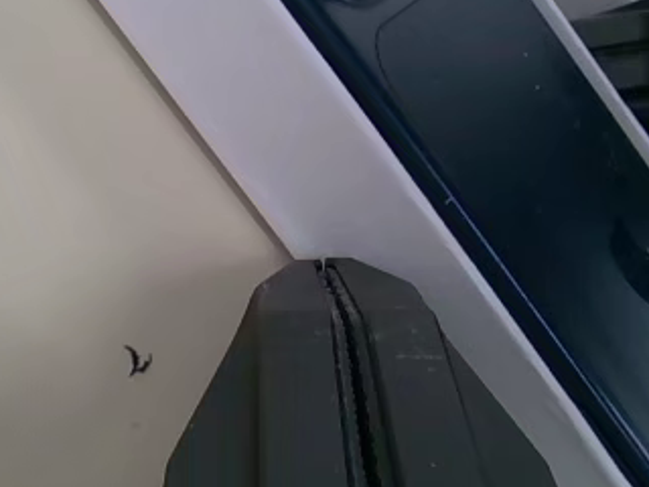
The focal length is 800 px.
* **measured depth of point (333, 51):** 9.5 cm
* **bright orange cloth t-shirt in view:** no
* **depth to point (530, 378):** 9.4 cm
